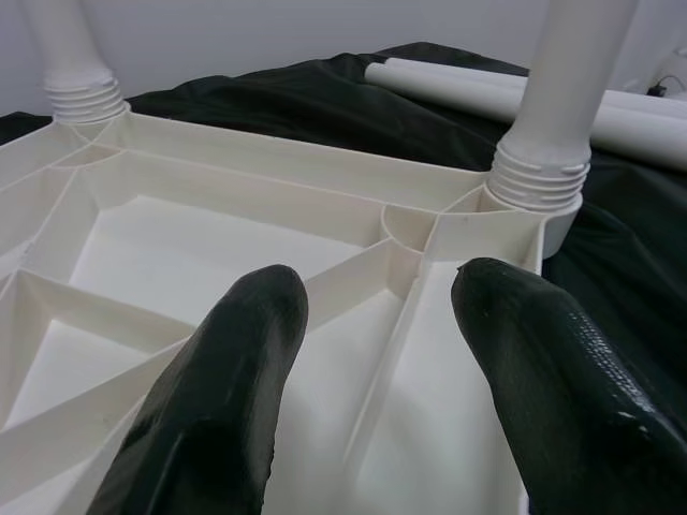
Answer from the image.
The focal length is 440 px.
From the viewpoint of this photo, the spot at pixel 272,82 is 0.438 m away.
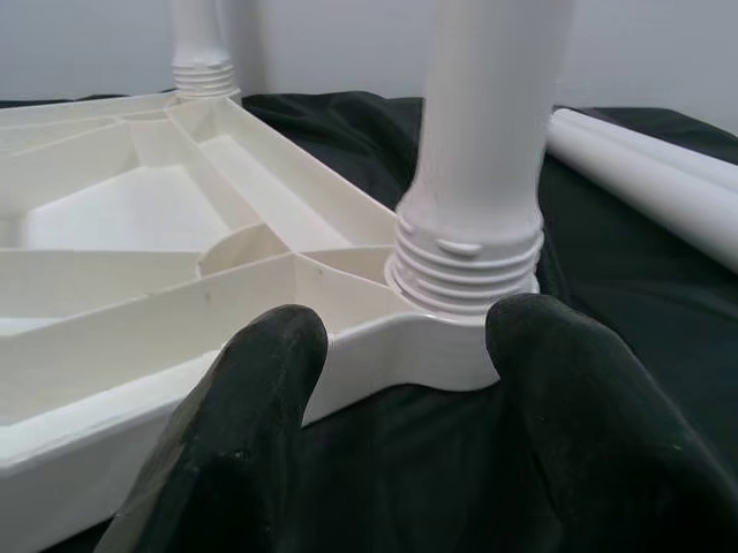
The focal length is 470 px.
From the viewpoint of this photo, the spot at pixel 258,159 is 0.341 m away.
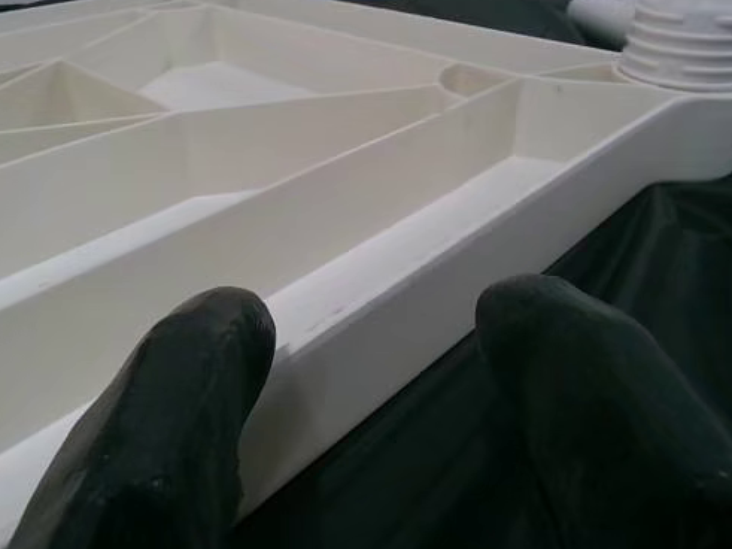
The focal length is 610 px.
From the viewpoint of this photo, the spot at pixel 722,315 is 0.179 m away.
